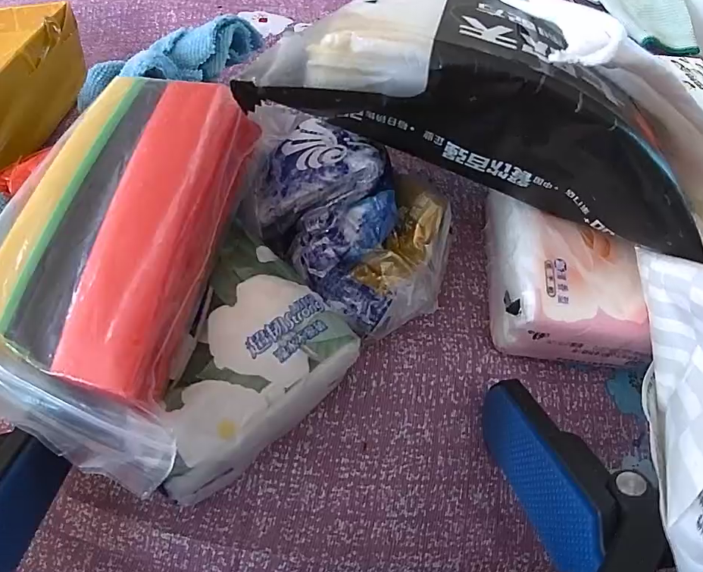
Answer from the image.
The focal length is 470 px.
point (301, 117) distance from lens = 13 cm
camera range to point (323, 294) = 11 cm
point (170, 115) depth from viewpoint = 10 cm
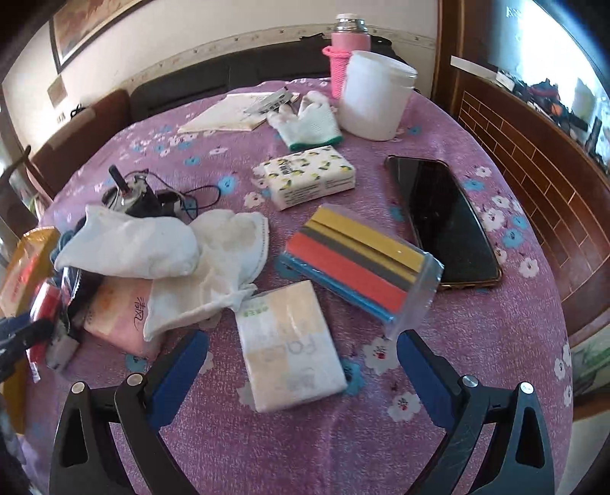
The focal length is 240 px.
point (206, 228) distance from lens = 17 cm
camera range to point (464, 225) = 16 cm
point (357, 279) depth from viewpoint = 13 cm
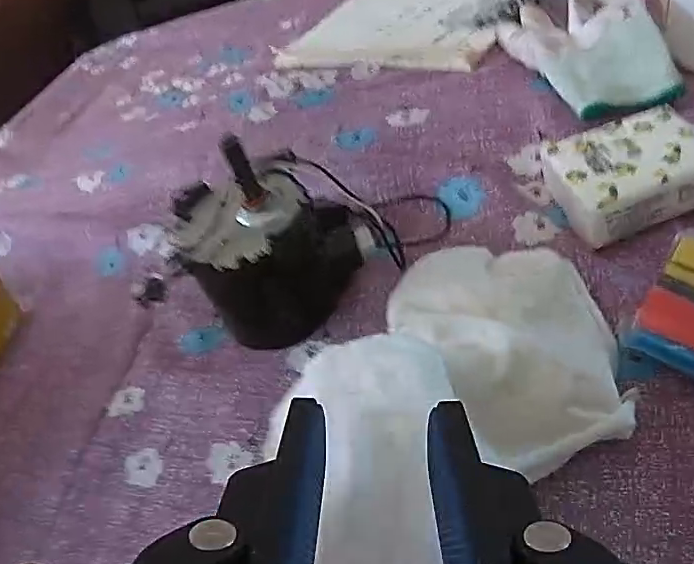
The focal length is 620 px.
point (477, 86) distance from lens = 37 cm
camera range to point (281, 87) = 45 cm
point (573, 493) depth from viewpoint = 17 cm
